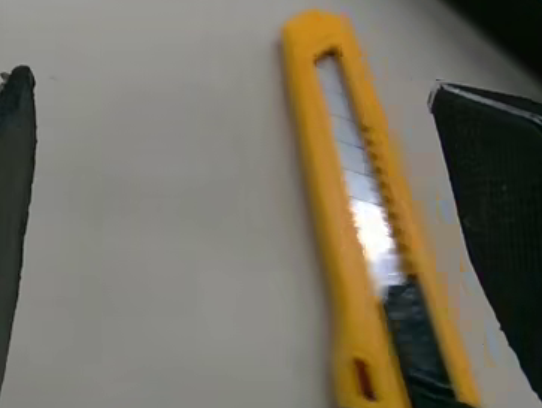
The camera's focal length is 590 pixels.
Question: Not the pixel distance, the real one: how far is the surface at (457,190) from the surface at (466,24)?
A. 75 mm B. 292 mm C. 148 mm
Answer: C. 148 mm

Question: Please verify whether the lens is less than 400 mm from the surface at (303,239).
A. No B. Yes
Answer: B. Yes

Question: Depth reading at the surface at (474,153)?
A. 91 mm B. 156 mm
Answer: A. 91 mm

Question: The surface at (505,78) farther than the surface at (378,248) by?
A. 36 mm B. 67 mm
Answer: A. 36 mm

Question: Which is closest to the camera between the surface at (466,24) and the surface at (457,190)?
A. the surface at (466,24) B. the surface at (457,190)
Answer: B. the surface at (457,190)

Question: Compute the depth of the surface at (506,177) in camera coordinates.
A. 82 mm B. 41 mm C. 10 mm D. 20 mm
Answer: A. 82 mm

